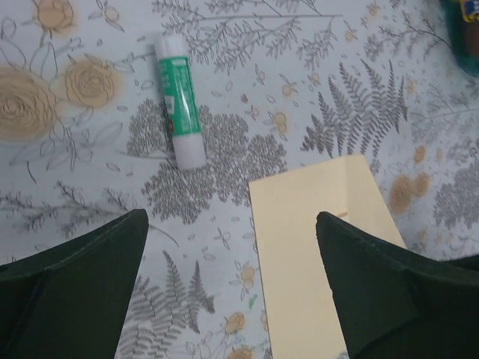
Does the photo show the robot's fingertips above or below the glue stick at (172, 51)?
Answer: The robot's fingertips appear below the glue stick at (172, 51) in the photo.
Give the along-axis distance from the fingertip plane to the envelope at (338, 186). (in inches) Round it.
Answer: 4 in or so.
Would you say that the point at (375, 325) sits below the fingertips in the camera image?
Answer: Yes.
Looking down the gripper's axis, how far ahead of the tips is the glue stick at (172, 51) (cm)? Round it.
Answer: That'd be 9 cm.
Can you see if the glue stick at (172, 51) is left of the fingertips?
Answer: Yes.
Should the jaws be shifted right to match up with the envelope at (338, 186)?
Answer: Yes.
